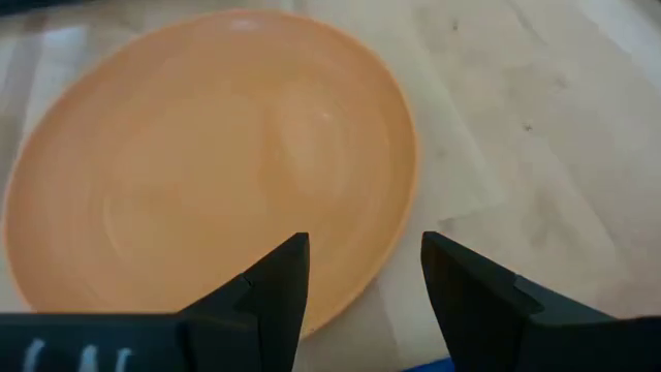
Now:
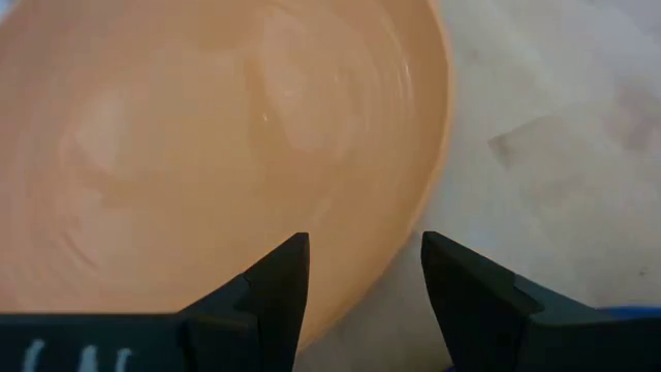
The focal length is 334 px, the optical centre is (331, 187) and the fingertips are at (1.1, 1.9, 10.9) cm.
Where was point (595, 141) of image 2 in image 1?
[512, 234]
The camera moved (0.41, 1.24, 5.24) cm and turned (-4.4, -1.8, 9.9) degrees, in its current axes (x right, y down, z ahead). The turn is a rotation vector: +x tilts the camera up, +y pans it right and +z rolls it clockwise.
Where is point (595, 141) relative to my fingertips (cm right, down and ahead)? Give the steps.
Match in image 1: (512, 234)
Lens distortion: small
With the camera's turn undone = (512, 234) rotated by (4.4, 1.8, -9.9) degrees = (528, 176)
Disparity in x = 528 - 595 = -67 px
Pixels from centre = 528 - 331 = 197 px
Depth = (focal length × move right - pixels from centre × move ahead) / disparity = (334 × 0.41 - 197 × 5.24) / (-67) = (136.94 - 1032.28) / (-67) = -895.34 / (-67) = 13.4 cm
Right of the camera ≈ 10.8 cm
Down from the camera ≈ -1.9 cm
From the fingertips = (right, down, depth) - fingertips = (10.8, -1.9, 13.4) - (1.1, 1.9, 10.9) = (9.7, -3.8, 2.5) cm
Is that point where the fingertips would close? no
